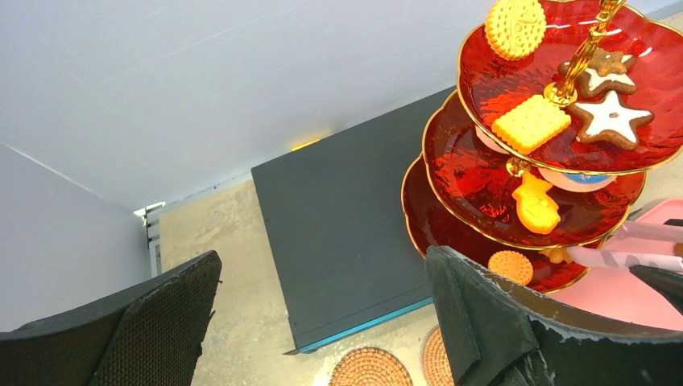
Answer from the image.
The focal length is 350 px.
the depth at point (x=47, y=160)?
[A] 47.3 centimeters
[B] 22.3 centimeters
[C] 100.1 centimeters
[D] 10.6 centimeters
A
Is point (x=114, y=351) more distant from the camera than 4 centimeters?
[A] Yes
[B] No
A
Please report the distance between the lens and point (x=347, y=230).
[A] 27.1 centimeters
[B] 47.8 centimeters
B
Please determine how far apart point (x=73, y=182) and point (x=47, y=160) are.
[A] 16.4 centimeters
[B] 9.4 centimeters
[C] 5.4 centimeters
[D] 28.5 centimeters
C
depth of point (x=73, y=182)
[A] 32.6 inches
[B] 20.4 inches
B
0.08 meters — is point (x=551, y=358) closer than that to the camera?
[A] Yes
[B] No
A
